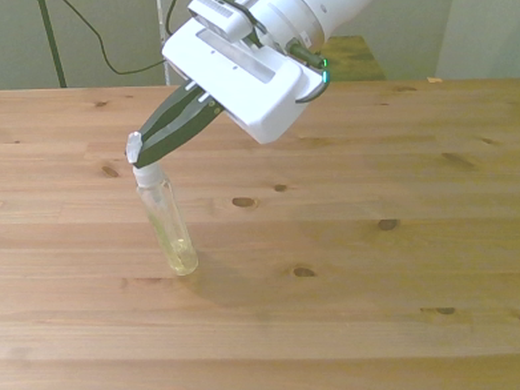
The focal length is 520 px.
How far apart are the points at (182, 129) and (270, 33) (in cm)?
12.6
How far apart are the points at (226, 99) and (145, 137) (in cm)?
9.9
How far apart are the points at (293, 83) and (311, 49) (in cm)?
8.0
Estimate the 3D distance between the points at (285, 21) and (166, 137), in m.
0.160
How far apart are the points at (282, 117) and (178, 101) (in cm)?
11.9
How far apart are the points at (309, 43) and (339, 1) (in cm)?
5.0
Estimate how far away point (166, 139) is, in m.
0.515
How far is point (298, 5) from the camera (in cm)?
49.9
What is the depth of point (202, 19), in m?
0.581
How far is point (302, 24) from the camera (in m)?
0.501
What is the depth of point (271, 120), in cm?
45.6
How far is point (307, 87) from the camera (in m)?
0.465
